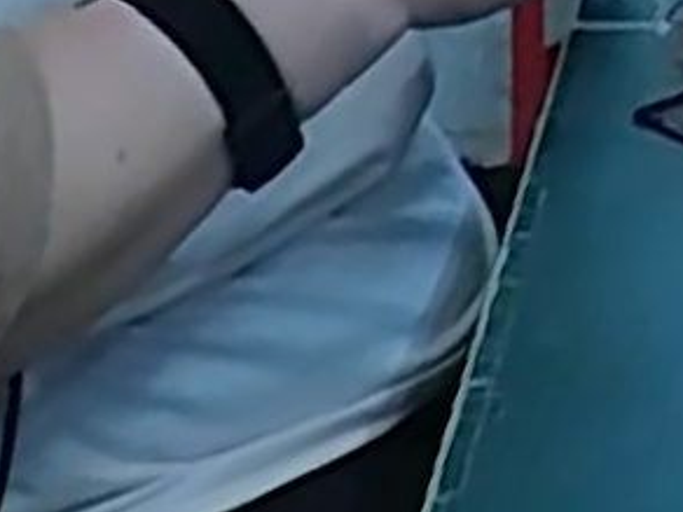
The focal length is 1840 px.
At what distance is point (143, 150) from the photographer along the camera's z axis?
520 mm

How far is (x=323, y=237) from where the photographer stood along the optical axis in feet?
2.27

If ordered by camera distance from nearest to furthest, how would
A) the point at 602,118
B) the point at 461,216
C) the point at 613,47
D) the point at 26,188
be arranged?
1. the point at 26,188
2. the point at 602,118
3. the point at 613,47
4. the point at 461,216

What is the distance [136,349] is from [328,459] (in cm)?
8.6

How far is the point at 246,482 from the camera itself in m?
0.67

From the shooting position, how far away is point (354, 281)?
0.70 meters

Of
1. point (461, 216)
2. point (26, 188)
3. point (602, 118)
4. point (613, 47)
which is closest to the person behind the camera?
point (26, 188)

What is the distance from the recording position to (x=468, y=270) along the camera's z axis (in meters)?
0.75

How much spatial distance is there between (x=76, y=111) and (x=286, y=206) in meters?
0.16

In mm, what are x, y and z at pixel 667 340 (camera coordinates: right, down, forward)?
(84, 22, 467)

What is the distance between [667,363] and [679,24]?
8.71 inches

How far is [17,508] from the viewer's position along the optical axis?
0.64m

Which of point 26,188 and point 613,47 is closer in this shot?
point 26,188

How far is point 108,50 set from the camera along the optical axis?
53.7 cm

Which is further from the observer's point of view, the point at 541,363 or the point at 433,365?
the point at 433,365

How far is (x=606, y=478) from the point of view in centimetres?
41.4

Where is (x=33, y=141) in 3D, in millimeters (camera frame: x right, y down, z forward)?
(-83, -31, 517)

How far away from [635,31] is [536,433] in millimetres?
269

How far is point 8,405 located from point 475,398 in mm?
236

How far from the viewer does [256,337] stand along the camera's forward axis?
67.5 cm

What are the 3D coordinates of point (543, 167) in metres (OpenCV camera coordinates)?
(0.062, -0.027, 0.561)

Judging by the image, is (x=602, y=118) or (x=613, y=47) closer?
(x=602, y=118)

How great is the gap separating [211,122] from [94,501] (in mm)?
172
